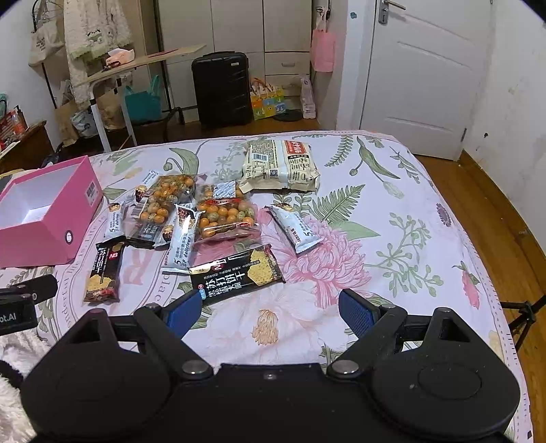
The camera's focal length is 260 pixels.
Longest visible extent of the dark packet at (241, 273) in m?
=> ~0.113 m
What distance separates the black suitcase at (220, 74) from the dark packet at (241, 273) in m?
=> ~1.509 m
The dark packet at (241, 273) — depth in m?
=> ~0.322 m
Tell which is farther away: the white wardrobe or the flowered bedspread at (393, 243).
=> The white wardrobe
